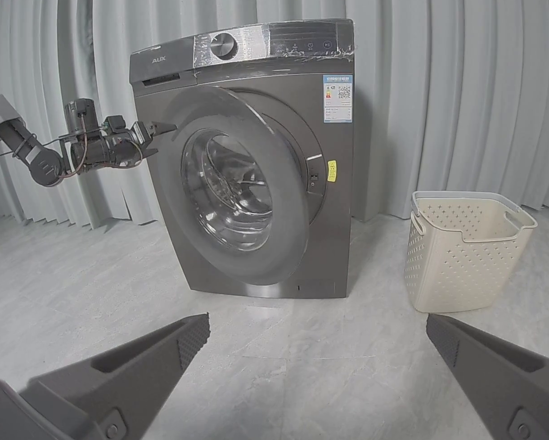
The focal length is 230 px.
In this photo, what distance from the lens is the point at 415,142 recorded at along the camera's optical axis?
0.974 meters

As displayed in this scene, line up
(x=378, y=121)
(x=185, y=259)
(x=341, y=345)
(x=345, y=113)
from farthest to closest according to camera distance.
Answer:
(x=378, y=121)
(x=185, y=259)
(x=341, y=345)
(x=345, y=113)

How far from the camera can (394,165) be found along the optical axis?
107.8cm

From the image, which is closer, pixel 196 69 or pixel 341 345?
pixel 196 69

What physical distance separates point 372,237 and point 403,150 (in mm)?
468

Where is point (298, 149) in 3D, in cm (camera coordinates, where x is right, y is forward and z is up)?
(5.6, 55.9, 17.4)

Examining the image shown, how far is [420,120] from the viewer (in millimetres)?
913

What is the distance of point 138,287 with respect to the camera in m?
0.961

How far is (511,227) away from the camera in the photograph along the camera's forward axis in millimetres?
539

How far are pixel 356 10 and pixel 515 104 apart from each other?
0.959 meters

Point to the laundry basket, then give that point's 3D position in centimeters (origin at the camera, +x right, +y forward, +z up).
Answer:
(464, 254), at (51.6, 51.3, -10.6)

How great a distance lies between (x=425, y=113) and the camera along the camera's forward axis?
2.987ft

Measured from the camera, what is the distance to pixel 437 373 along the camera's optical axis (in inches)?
19.05

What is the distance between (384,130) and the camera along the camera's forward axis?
100.0 centimetres

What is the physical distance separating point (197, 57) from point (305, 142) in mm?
338

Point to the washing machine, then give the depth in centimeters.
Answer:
(257, 87), 49.4 centimeters

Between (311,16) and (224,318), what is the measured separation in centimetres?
126.3

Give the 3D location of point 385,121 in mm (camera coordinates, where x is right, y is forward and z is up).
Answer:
(527, 984, 478)

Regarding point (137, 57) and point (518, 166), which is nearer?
point (137, 57)
